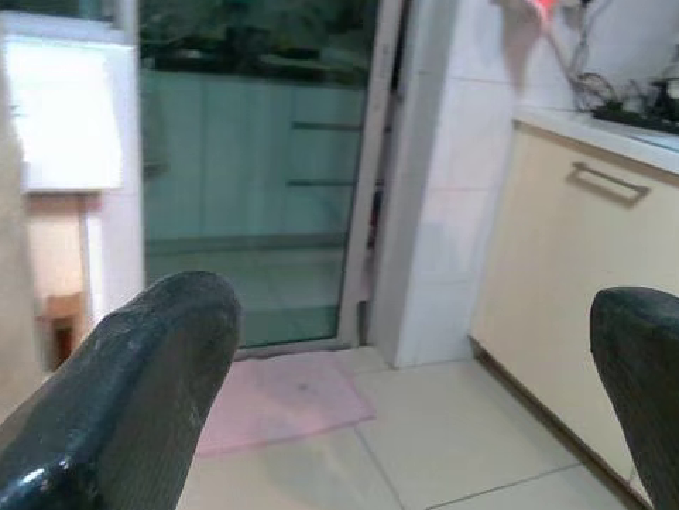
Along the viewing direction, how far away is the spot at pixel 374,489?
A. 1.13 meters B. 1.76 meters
A. 1.13 meters
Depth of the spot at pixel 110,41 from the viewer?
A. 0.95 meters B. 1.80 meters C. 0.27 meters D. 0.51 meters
A. 0.95 meters
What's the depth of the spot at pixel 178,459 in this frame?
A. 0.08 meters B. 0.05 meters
A. 0.08 meters
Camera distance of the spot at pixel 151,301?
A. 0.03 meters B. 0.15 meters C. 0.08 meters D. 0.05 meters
C. 0.08 meters
